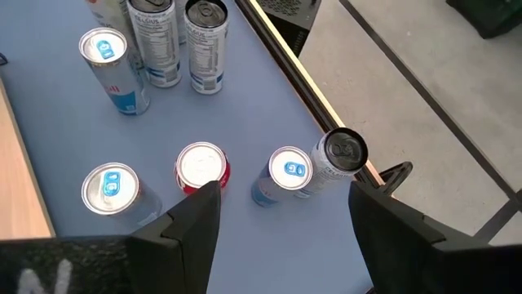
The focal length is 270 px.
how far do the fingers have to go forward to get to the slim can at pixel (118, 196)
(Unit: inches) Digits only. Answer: 5.0
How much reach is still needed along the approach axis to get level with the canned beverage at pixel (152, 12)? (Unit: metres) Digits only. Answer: 0.260
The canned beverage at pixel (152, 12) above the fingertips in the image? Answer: yes
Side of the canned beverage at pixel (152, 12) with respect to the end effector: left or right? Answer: left
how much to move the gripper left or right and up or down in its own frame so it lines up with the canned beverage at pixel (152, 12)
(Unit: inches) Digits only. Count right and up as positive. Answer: (-5.8, 3.9)
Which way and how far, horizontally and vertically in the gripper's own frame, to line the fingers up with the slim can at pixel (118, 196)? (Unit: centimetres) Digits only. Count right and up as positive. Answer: (-15.4, -7.9)
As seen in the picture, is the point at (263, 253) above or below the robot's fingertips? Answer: below
